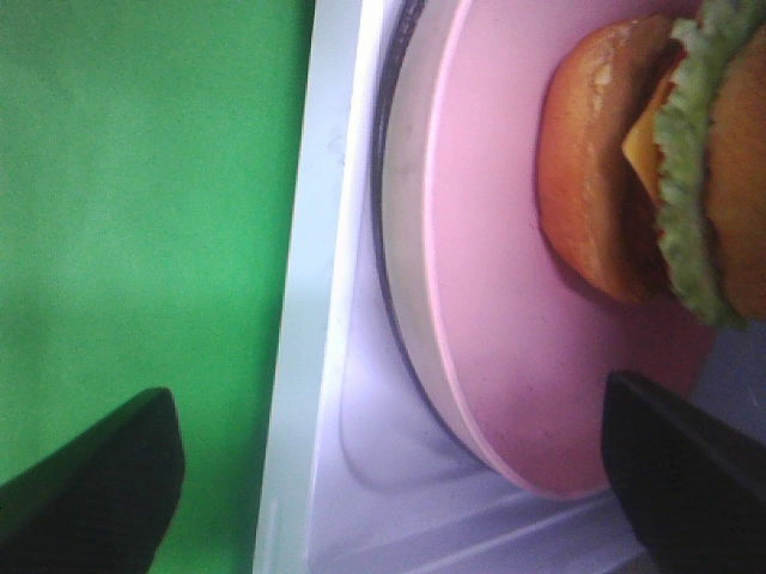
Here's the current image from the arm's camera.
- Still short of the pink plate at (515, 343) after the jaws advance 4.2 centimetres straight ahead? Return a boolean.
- true
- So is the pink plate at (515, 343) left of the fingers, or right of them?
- right
